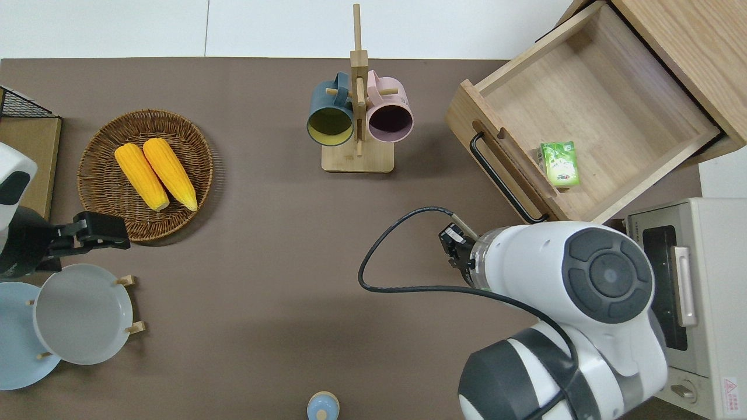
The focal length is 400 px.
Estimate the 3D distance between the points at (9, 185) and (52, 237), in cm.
8.7
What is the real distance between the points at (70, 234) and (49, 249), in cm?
2.8
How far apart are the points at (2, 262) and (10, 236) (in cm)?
2.4
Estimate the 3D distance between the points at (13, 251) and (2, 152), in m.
0.090
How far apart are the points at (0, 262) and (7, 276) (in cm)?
3.2
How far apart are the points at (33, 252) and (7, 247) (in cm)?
2.7
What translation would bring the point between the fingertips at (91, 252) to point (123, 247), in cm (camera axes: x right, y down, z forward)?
4.9, -0.8, -1.2
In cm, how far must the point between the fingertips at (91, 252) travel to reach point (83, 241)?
7.1
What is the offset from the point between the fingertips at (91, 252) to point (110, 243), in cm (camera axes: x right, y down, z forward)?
5.4, -1.5, -4.6
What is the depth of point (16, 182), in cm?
34.6
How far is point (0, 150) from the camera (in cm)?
34.6
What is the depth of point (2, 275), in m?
0.379
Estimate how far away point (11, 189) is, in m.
0.345
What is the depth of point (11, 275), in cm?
38.7
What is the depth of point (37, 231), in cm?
39.3
